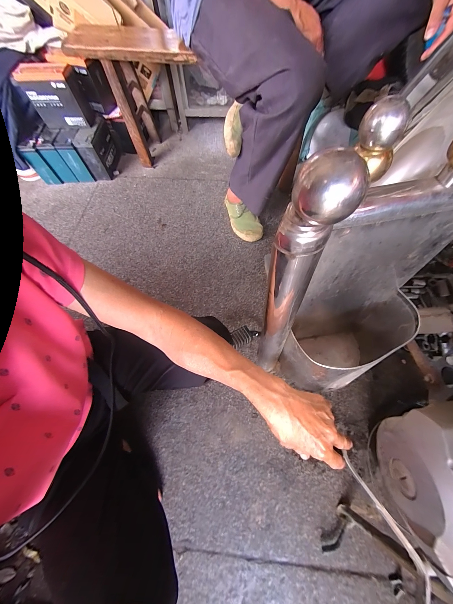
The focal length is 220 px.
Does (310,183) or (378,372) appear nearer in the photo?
(310,183)

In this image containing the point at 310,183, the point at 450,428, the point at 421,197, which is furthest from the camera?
the point at 450,428

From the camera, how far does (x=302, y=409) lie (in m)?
0.27

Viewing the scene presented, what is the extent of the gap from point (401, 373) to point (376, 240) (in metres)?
0.65

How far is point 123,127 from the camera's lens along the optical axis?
3.326 ft

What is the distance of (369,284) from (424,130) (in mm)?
235

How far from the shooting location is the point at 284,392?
27.3 centimetres

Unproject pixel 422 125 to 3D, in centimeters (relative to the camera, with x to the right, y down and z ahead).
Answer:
(27.3, -24.7, 30.5)

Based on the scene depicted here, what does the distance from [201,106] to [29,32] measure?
67.5 cm

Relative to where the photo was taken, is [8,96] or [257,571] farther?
[8,96]

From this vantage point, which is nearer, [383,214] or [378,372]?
[383,214]

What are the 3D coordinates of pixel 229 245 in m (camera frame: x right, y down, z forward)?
(0.010, -0.220, 0.852)

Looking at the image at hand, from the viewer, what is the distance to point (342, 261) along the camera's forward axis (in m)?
0.22

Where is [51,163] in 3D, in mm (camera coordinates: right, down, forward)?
(-776, -614, 969)

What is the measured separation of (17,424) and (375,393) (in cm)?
77.7

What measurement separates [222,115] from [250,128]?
2.420 feet

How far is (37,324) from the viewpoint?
0.747ft

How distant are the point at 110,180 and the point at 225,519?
4.386 feet

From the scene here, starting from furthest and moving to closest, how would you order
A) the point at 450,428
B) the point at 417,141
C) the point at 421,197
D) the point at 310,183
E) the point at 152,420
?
the point at 152,420, the point at 417,141, the point at 450,428, the point at 421,197, the point at 310,183

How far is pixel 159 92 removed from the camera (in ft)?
3.44

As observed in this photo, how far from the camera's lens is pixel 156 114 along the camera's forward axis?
116.1 centimetres

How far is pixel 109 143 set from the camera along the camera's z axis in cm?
102.3

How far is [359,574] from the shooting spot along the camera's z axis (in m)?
0.49
